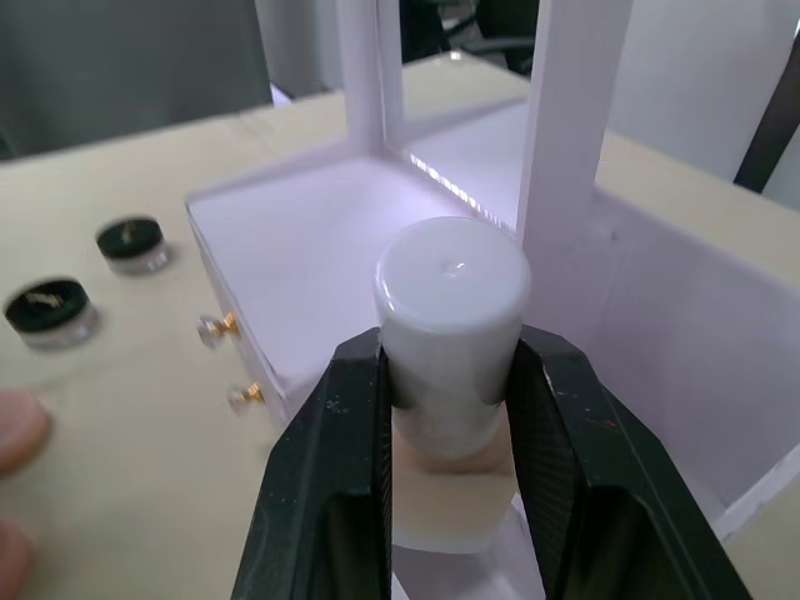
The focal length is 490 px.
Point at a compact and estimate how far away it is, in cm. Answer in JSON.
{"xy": [54, 315], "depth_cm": 34.7}
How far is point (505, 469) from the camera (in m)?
0.102
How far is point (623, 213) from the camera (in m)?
0.232
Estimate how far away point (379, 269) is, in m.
0.082
